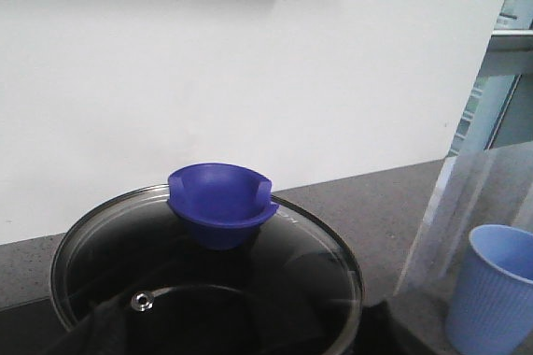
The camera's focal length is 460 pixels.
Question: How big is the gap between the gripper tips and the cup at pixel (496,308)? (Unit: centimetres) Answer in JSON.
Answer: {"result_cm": 33.4}

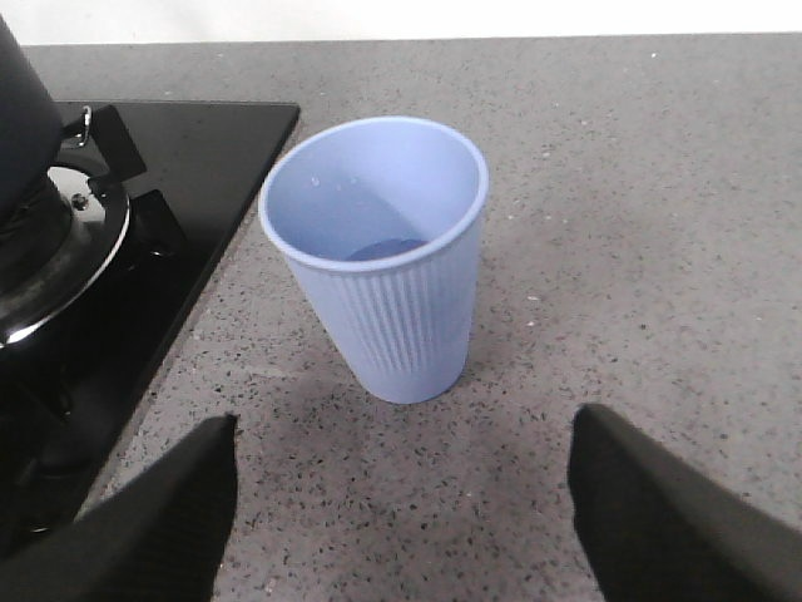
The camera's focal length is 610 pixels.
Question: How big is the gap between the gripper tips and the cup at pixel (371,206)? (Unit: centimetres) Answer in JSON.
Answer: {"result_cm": 15.4}

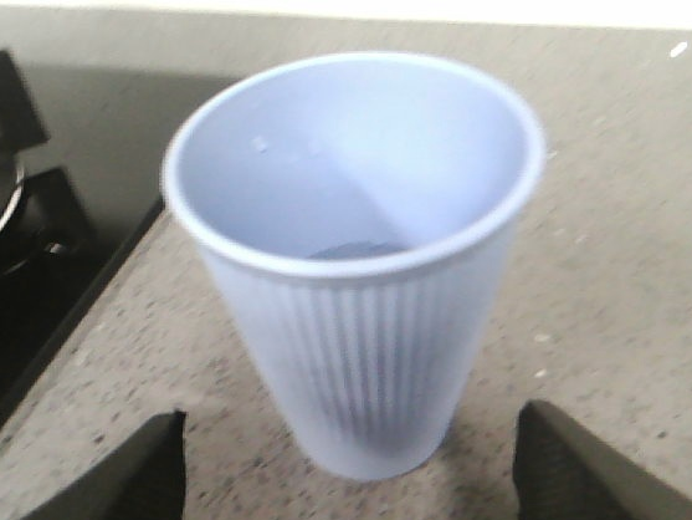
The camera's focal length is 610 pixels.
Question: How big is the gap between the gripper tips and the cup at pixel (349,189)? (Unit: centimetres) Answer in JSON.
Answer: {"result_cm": 8.3}

